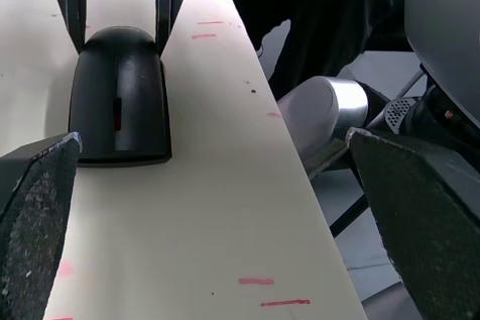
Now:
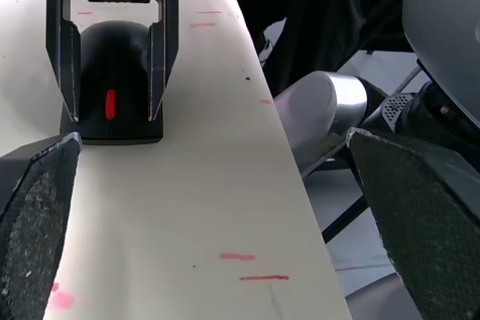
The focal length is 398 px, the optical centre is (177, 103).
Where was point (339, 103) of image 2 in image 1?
[340, 108]
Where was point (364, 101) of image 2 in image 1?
[365, 105]
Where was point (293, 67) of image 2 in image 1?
[301, 74]
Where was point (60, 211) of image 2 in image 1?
on the gripper
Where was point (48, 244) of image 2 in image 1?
on the gripper
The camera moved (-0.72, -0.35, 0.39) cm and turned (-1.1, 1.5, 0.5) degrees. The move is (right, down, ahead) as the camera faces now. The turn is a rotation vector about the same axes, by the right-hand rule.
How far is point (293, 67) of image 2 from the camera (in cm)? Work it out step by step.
Match in image 1: (301, 74)
Lens distortion: small
With the camera's turn undone = (301, 74) rotated by (1.1, -1.5, -0.5) degrees = (290, 66)
Shift in x = 290 - 293 = -3 px, too small to triangulate
Estimated depth ≈ 90.6 cm
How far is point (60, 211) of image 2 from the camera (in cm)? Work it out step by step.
Match in image 1: it moves with the camera, so can't triangulate
Estimated depth ≈ 8.5 cm
